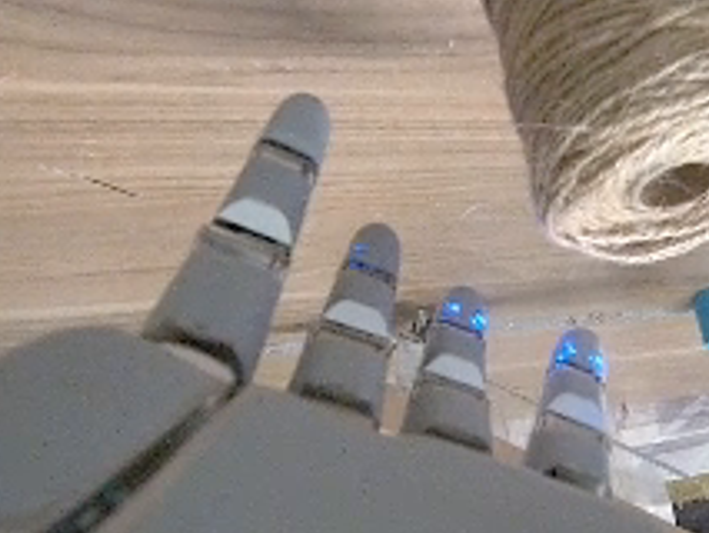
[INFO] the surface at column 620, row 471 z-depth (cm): 75.4
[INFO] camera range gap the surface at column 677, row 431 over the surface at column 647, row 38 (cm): 63.4
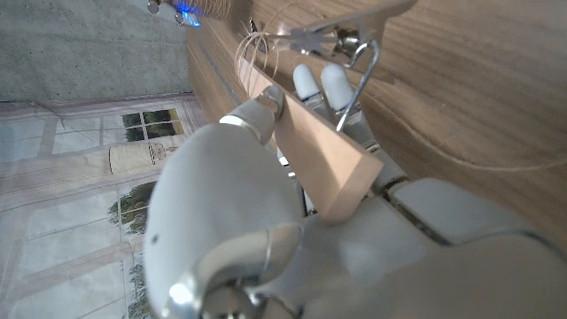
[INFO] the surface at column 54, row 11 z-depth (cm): 63.4
